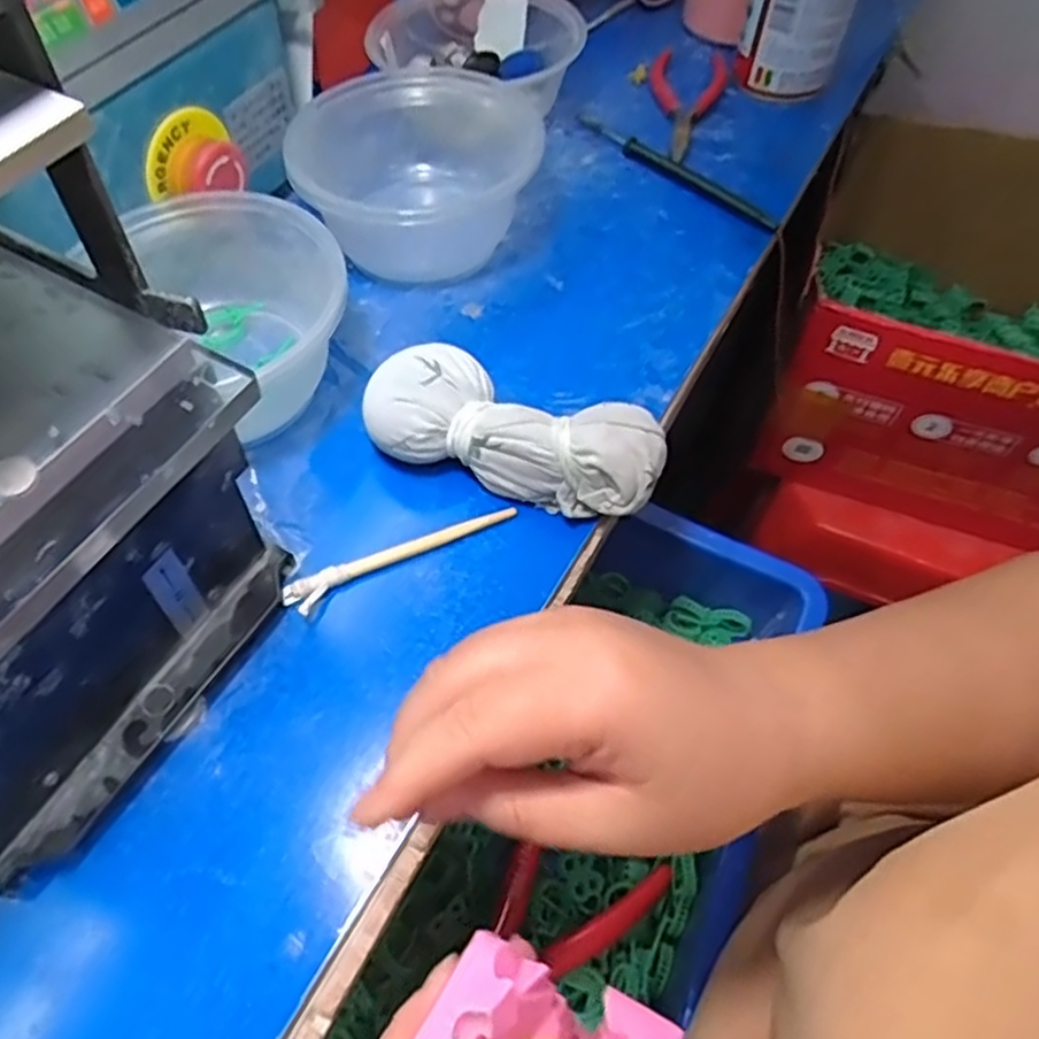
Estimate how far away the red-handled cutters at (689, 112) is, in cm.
52.0
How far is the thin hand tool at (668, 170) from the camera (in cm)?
48.6
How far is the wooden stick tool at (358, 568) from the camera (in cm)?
34.2
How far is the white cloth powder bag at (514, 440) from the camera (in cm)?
35.4
